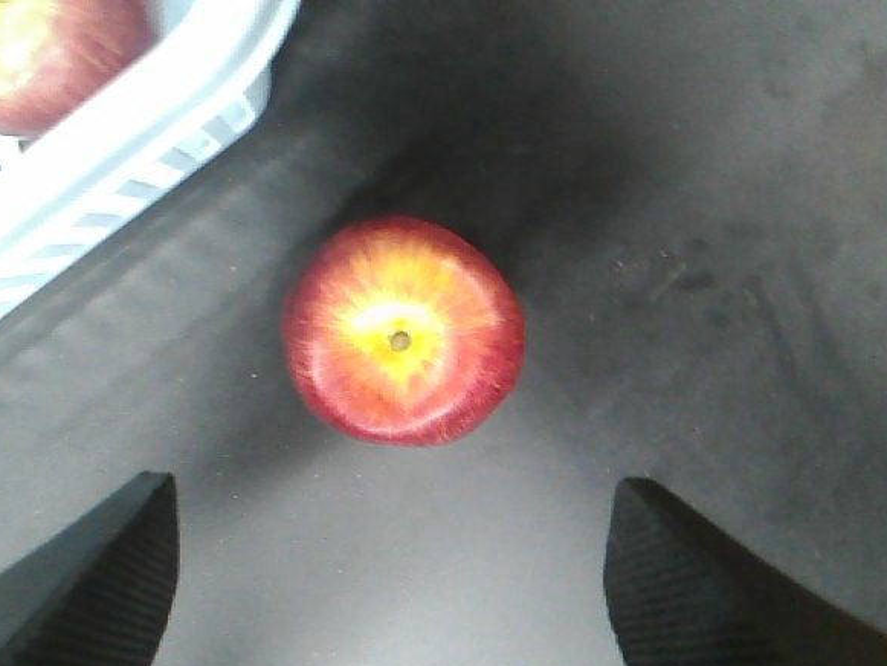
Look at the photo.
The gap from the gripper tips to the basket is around 0.097 metres.
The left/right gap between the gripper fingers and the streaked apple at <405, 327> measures 0.002 metres to the right.
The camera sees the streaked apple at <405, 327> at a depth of 0.233 metres.
